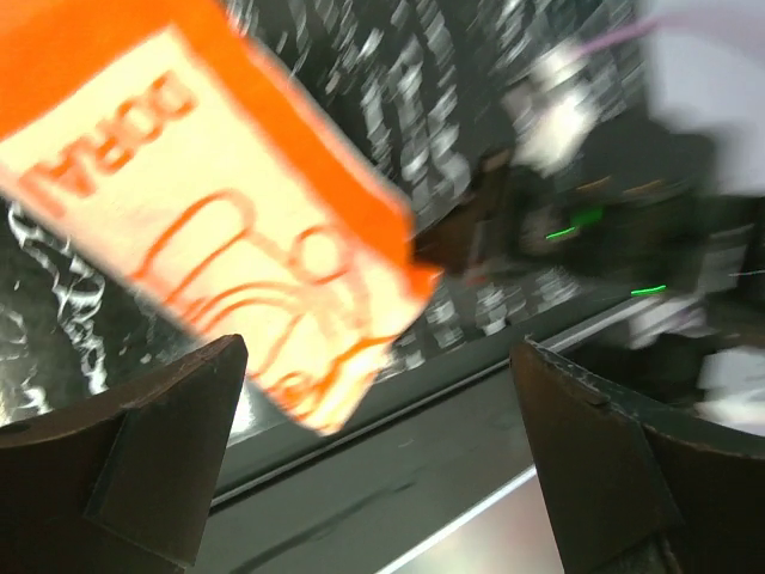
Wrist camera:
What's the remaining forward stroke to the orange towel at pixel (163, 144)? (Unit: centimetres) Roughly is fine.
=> Approx. 18 centimeters
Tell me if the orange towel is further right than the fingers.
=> No
